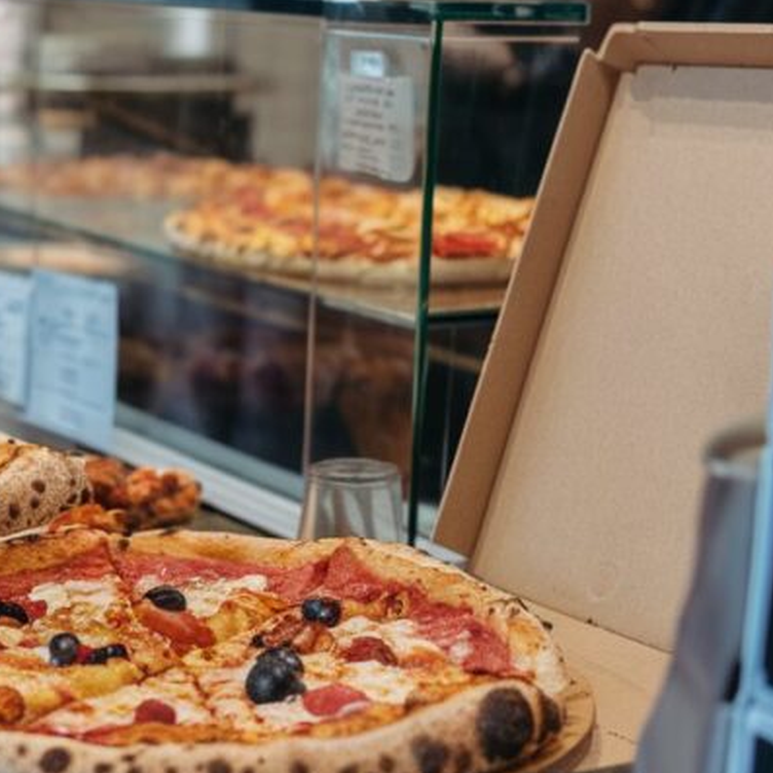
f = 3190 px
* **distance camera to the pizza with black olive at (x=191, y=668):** 5 ft.
